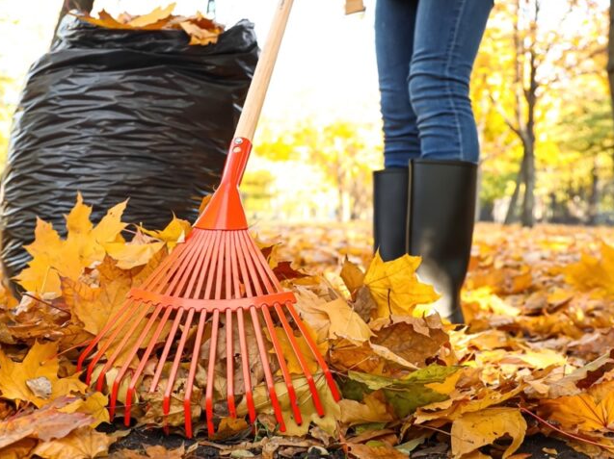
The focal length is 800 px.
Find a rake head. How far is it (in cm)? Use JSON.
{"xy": [201, 310], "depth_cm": 106.3}
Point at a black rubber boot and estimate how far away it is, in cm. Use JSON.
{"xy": [443, 226], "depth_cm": 162.8}
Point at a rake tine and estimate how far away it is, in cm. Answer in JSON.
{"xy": [193, 375], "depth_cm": 102.1}
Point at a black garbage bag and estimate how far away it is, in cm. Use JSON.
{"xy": [120, 128], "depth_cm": 177.5}
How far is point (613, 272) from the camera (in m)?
2.12
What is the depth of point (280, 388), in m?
1.04
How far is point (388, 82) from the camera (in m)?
1.90
